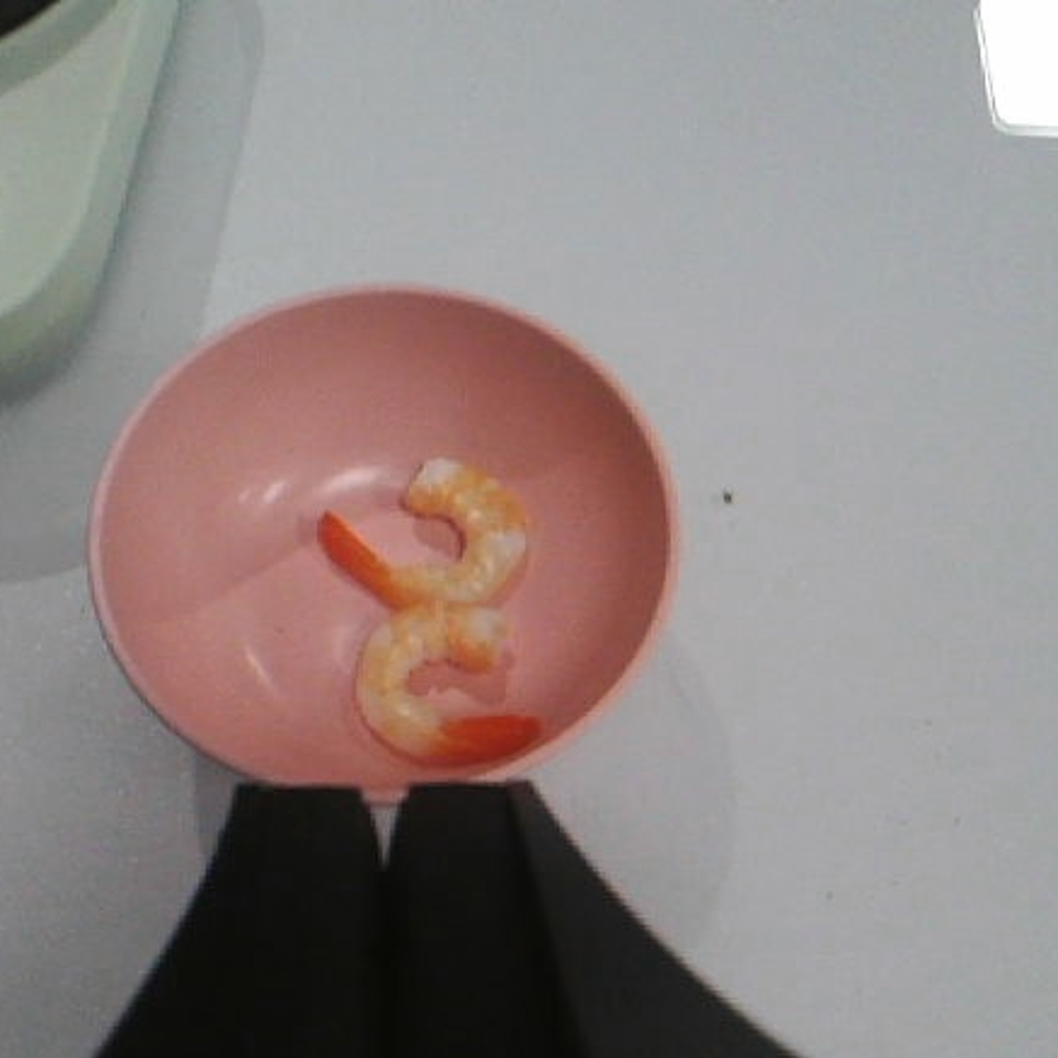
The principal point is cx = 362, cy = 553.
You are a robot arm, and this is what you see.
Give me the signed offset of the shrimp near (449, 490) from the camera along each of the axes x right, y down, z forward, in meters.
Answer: (0.023, -0.017, 0.321)
